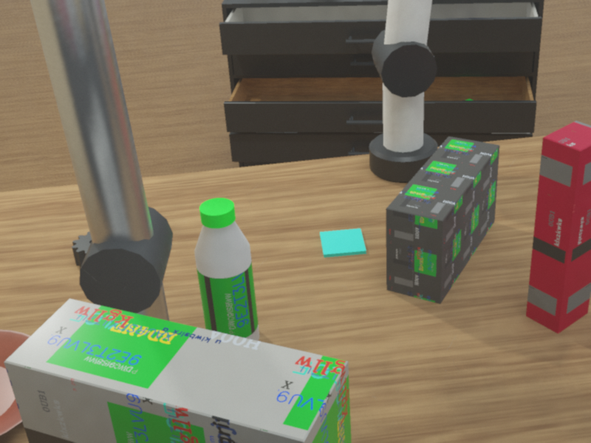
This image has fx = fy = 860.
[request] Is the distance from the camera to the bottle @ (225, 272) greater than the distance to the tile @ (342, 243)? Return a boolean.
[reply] False
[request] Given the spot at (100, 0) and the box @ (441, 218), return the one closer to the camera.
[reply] The spot at (100, 0)
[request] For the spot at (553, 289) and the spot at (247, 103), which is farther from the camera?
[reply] The spot at (247, 103)
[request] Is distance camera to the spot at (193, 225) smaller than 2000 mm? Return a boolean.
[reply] True
